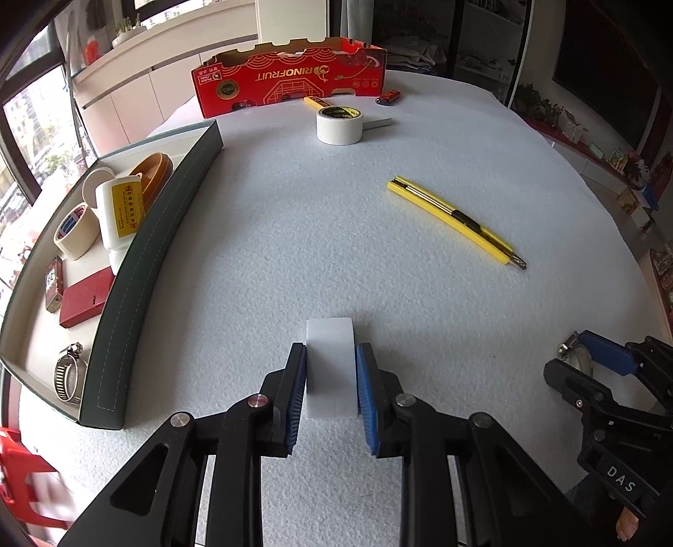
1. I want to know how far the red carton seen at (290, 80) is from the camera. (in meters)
Roughly 0.287 m.
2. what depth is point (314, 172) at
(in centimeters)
Roughly 20.8 cm.
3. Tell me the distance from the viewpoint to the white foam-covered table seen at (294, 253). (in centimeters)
Roughly 16.2 cm.
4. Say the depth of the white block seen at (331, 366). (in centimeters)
Roughly 11.5 cm.
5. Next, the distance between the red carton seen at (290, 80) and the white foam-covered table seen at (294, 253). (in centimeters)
Roughly 31.0 cm.
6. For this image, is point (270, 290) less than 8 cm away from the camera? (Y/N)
N.
